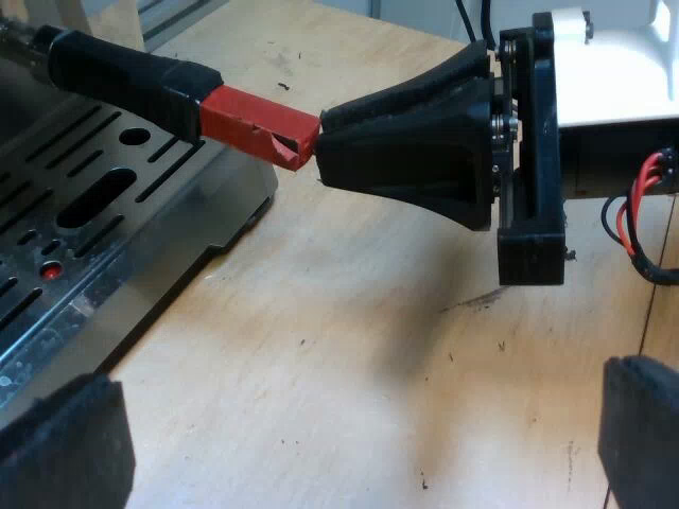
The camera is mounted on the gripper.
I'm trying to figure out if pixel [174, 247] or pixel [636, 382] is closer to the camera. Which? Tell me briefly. Looks like pixel [636, 382].
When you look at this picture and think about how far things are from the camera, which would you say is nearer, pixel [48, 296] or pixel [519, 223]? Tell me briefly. Going with pixel [519, 223].
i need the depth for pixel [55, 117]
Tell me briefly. Around 413 mm.
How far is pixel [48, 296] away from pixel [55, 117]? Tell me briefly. About 155 mm, straight-line.
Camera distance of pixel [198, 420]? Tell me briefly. Somewhere near 332 mm.
